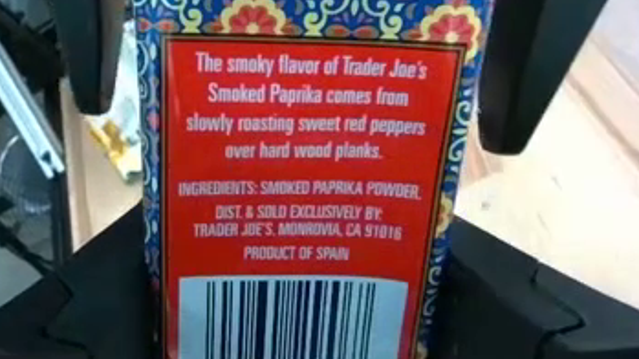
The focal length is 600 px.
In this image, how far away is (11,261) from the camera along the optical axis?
1.63m

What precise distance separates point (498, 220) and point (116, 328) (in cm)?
32.0

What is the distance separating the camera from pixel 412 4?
0.215 feet

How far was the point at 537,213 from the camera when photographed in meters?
0.35

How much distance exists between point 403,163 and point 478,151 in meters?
0.32

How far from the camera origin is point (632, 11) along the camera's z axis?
1.245 feet

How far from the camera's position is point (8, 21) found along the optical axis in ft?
1.60

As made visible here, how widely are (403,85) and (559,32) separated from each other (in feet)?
0.15

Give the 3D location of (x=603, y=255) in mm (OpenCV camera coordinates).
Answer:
(143, 38, 335)

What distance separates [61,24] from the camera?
0.302 ft

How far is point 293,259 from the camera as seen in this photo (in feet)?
0.25

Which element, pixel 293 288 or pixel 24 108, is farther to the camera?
pixel 24 108

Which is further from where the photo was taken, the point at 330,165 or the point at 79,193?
the point at 79,193

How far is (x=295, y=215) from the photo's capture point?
0.243 ft

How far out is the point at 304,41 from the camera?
65 mm

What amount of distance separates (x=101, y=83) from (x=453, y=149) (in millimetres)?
59

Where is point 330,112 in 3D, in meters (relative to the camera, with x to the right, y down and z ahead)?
(0.001, -0.008, 0.069)

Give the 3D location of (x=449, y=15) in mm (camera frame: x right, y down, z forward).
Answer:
(14, -18, 67)

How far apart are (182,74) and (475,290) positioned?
1.80 inches

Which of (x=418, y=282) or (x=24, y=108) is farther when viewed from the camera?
(x=24, y=108)

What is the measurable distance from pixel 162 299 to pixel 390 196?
32mm

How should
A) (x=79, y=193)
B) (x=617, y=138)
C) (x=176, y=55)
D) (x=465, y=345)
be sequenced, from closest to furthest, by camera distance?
1. (x=176, y=55)
2. (x=465, y=345)
3. (x=617, y=138)
4. (x=79, y=193)

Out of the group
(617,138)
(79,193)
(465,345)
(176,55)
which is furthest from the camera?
(79,193)
